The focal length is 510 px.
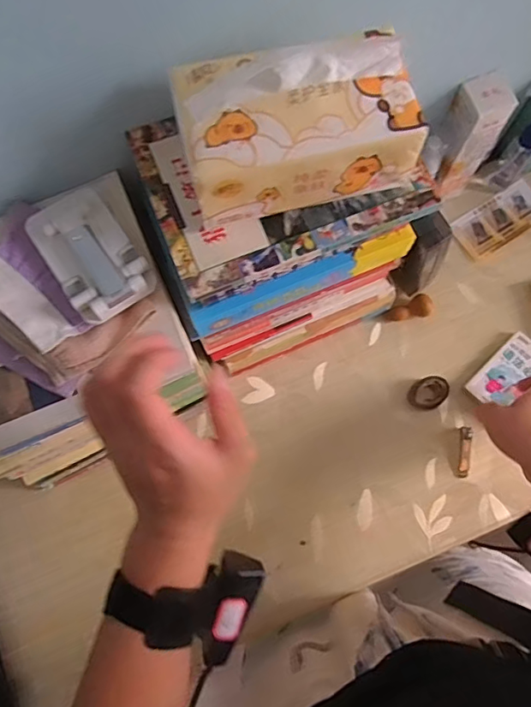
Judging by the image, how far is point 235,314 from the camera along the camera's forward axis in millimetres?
453

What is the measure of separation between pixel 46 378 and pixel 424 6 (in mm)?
1238

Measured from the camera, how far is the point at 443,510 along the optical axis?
596 millimetres

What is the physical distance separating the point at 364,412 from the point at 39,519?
0.407 metres

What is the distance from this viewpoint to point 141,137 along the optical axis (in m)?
0.400

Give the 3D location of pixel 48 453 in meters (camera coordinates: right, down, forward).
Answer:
(-0.221, 0.102, 0.523)

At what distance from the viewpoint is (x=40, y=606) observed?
23.10 inches

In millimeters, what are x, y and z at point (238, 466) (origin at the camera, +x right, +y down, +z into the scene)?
(-17, 70, 320)

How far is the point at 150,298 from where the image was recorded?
41.3cm

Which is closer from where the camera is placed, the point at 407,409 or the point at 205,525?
the point at 205,525

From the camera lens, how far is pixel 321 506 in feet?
1.970

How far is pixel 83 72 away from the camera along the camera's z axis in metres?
1.260

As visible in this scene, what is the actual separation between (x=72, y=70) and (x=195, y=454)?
1.296 meters

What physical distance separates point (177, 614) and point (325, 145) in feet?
1.012

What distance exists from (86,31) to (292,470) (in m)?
1.217

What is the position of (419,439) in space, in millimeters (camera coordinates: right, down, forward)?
(183, 102, 610)

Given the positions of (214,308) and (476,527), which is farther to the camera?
(476,527)

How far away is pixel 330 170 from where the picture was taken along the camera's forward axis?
344 mm

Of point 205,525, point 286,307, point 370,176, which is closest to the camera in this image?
point 205,525

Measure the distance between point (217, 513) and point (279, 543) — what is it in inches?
11.39

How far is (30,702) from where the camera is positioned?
54.6 centimetres

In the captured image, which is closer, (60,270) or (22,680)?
(60,270)

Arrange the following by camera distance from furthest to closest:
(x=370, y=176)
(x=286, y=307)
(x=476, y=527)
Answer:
(x=476, y=527) > (x=286, y=307) > (x=370, y=176)
